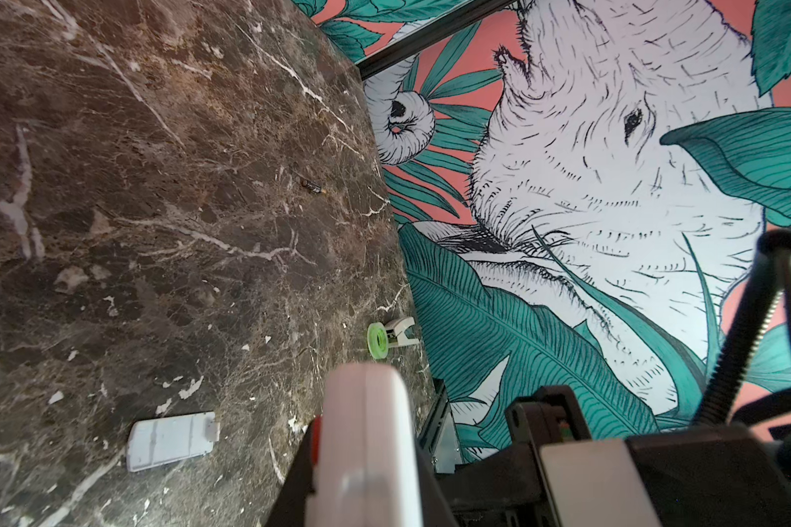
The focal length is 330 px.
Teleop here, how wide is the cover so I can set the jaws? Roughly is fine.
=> About 1 inch.
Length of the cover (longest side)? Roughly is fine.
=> I make the cover about 2 inches.
